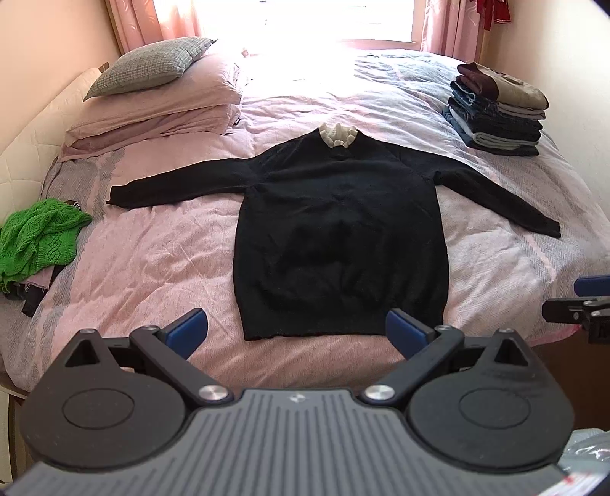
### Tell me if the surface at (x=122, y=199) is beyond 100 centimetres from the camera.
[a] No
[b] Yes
a

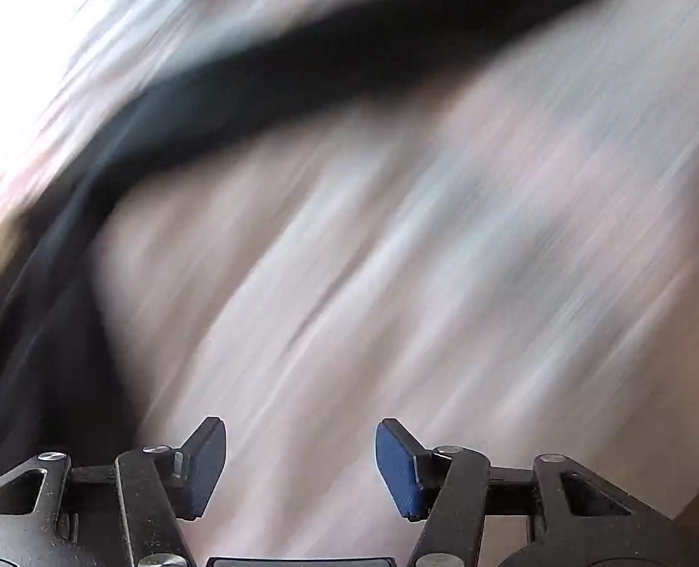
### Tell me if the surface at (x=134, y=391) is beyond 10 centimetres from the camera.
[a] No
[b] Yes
b

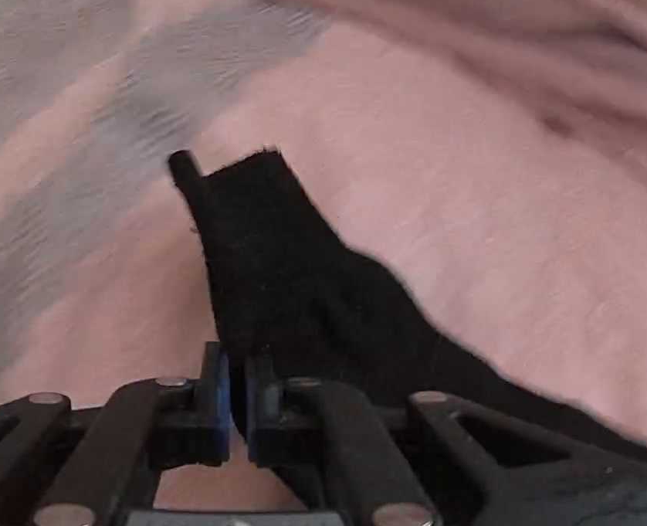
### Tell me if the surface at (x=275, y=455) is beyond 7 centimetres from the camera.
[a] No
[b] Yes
b

